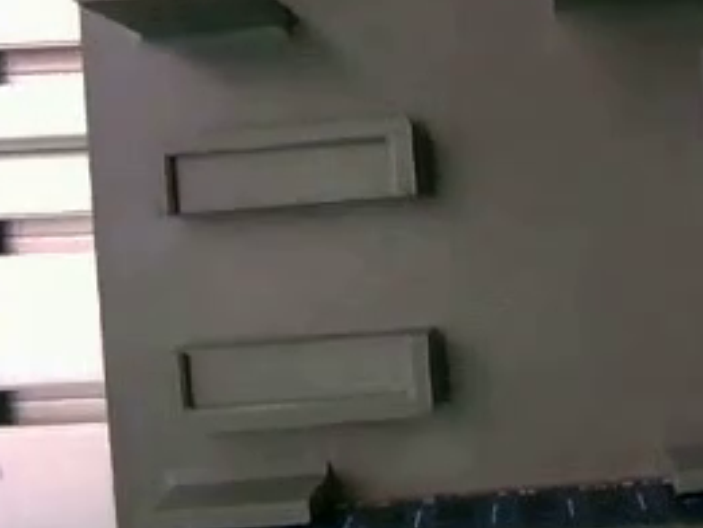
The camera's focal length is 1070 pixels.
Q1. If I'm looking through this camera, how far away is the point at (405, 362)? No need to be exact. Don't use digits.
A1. Two hundred thirty-four millimetres

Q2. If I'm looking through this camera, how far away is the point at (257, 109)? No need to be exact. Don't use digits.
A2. Two hundred forty-eight millimetres

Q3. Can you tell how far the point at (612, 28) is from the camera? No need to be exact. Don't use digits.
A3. Two hundred thirty-four millimetres

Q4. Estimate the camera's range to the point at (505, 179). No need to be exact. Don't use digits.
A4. Two hundred thirty-nine millimetres

